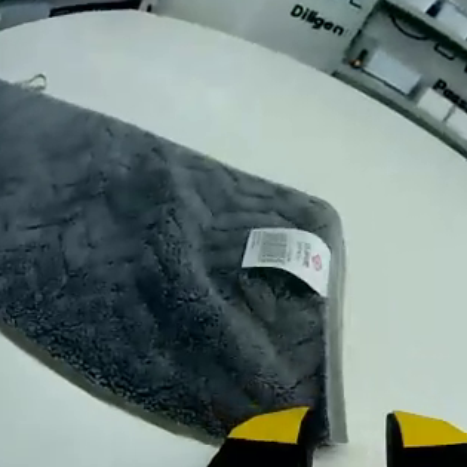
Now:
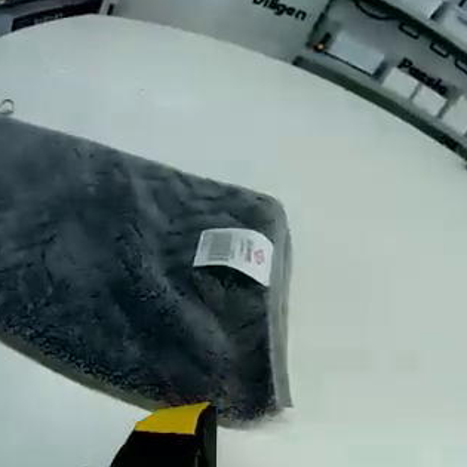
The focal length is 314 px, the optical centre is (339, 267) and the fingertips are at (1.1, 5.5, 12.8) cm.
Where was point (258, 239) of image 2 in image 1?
[316, 243]
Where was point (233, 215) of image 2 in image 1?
[284, 216]
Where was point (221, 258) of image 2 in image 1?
[275, 260]
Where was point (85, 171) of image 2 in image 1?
[117, 151]
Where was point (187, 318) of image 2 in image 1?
[232, 328]
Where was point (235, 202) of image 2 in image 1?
[286, 203]
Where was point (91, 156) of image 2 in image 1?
[125, 137]
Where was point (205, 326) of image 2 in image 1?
[253, 341]
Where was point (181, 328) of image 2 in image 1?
[224, 341]
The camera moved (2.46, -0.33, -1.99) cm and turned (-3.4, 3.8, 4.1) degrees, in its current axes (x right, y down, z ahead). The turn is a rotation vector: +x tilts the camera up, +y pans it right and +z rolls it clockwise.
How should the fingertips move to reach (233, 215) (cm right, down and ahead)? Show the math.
In image 1: (284, 216)
Lens distortion: too large to triangulate
Depth by eye ≈ 20.1 cm
Right of the camera ≈ -7.1 cm
Down from the camera ≈ -3.5 cm
Offset = (right, down, depth) − fingertips = (-7.1, -3.5, 20.1) − (1.1, 5.5, 12.8) = (-8.2, -9.0, 7.3) cm
If I closed now, would that point be between the fingertips? no
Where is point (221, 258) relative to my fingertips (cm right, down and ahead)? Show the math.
In image 1: (275, 260)
Lens distortion: too large to triangulate
Depth by eye ≈ 16.5 cm
Right of the camera ≈ -6.5 cm
Down from the camera ≈ -0.5 cm
Offset = (right, down, depth) − fingertips = (-6.5, -0.5, 16.5) − (1.1, 5.5, 12.8) = (-7.6, -6.0, 3.7) cm
If I closed now, would that point be between the fingertips? no
